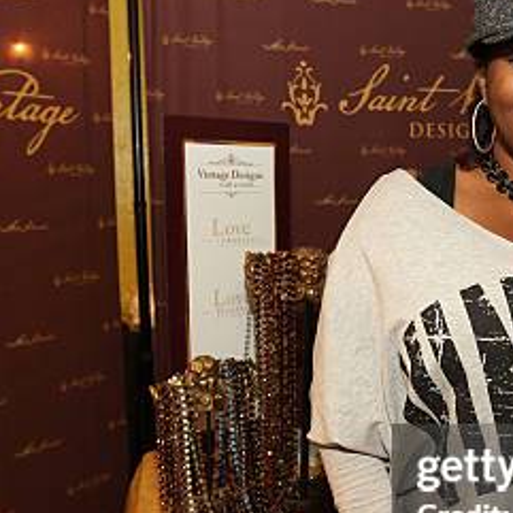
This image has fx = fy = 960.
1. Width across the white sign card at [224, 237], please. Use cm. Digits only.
19.3
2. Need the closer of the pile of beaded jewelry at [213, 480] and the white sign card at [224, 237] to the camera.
pile of beaded jewelry
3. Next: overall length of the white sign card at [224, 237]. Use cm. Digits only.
47.1
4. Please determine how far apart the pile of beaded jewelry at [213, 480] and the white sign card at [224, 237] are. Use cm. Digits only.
62.5
